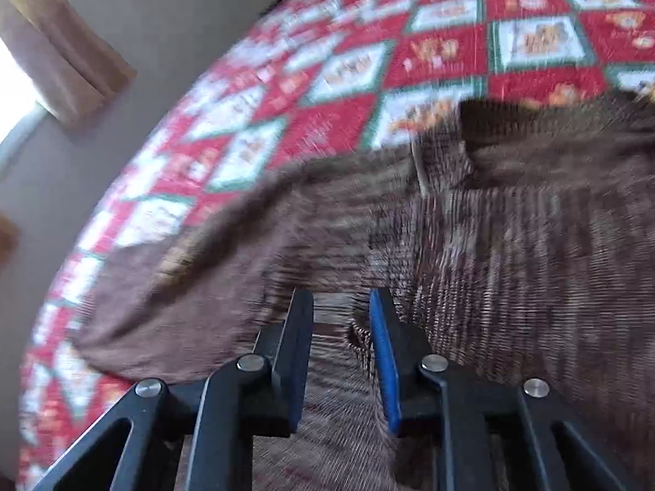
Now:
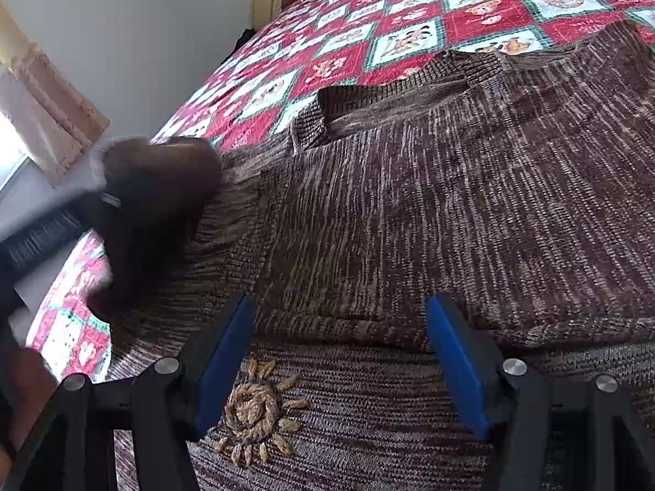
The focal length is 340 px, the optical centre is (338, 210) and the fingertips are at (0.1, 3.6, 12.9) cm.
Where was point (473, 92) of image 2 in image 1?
out of view
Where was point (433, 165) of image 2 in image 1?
[643, 291]
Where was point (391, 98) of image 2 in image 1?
[557, 137]
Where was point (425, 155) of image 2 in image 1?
[632, 272]
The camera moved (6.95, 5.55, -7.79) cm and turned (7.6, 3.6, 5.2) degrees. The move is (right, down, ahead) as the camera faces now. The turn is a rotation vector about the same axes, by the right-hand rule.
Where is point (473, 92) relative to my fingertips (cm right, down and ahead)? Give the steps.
In image 1: out of view, so can't triangulate
Estimated depth ≈ 18.6 cm
Right of the camera ≈ 8.2 cm
Down from the camera ≈ -7.2 cm
Offset = (right, down, depth) − fingertips = (8.2, -7.2, 18.6) − (0.1, 3.6, 12.9) = (8.1, -10.8, 5.7) cm
If I closed now, would that point be between the fingertips? no
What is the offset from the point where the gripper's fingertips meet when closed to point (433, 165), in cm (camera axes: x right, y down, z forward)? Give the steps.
In image 1: (643, 291)
Lens distortion: too large to triangulate
Estimated depth ≈ 16.6 cm
Right of the camera ≈ 4.8 cm
Down from the camera ≈ -2.3 cm
Offset = (right, down, depth) − fingertips = (4.8, -2.3, 16.6) − (0.1, 3.6, 12.9) = (4.7, -5.9, 3.7) cm
If I closed now, would that point be between the fingertips? no
